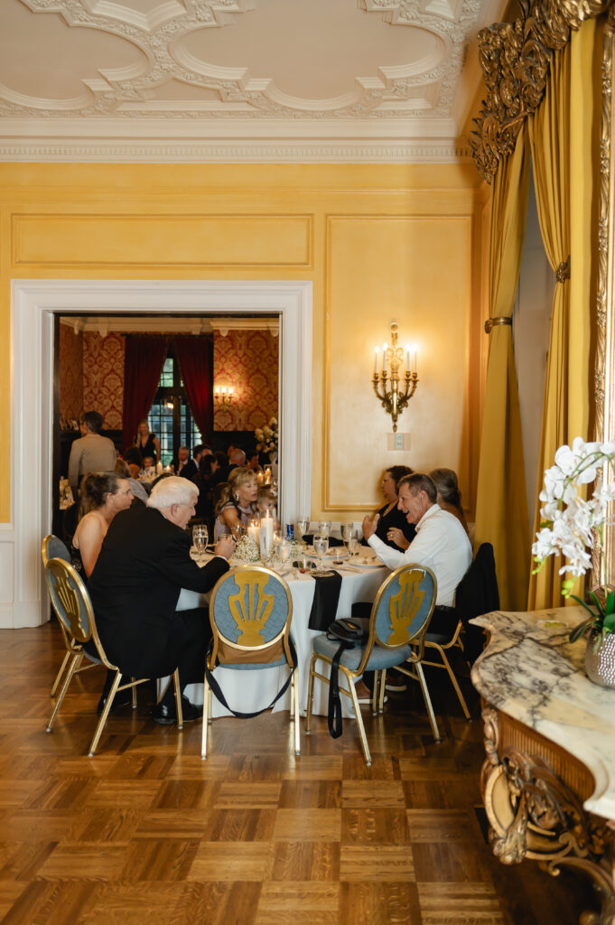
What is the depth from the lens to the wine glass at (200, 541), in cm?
445.7
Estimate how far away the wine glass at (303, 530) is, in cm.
519.5
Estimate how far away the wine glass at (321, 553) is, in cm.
459.4
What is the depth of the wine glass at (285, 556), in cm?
447.3
